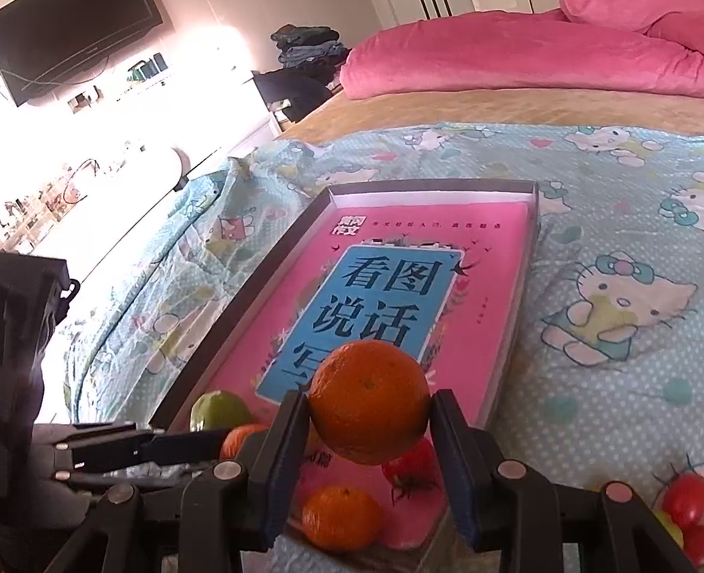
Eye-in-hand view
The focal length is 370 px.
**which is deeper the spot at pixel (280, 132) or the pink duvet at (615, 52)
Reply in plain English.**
The spot at pixel (280, 132).

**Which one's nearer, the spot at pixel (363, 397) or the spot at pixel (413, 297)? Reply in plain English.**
Pretty sure it's the spot at pixel (363, 397).

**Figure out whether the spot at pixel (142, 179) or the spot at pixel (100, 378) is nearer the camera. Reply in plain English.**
the spot at pixel (100, 378)

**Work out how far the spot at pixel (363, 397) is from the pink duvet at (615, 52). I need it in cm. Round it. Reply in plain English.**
They're about 73cm apart.

